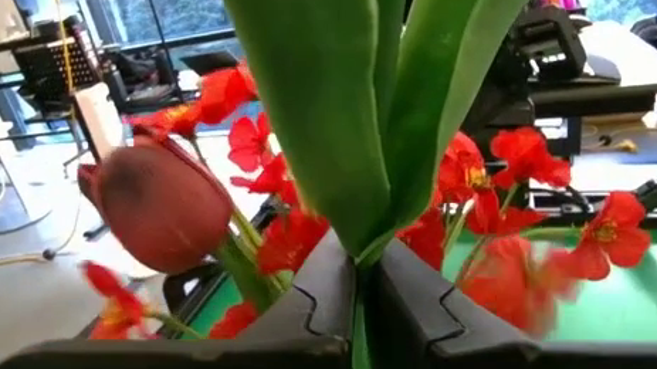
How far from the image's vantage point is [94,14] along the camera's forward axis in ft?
11.860

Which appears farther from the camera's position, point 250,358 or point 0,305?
point 0,305

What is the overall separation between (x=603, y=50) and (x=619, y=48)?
3.2 centimetres

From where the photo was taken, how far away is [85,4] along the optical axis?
3.512 meters

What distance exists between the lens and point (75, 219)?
3.248 m

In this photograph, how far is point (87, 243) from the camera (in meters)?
2.896

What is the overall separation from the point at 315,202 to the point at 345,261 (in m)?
0.012

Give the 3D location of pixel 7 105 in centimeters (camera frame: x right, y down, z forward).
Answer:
(-268.0, -65.8, 373.2)

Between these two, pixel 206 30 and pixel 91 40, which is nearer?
pixel 91 40

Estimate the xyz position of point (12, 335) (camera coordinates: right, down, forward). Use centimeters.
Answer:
(-150.5, 71.8, 216.0)

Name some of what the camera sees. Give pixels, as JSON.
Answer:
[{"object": "dark pink bud", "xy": [163, 205]}]

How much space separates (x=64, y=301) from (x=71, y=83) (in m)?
1.111

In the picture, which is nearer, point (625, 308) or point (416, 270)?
point (416, 270)

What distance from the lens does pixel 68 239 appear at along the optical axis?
9.798 feet

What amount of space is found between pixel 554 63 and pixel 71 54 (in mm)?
2378

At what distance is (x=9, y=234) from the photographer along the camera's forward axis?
10.580 feet

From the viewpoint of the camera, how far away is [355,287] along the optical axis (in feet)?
0.254

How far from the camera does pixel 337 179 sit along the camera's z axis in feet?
0.270
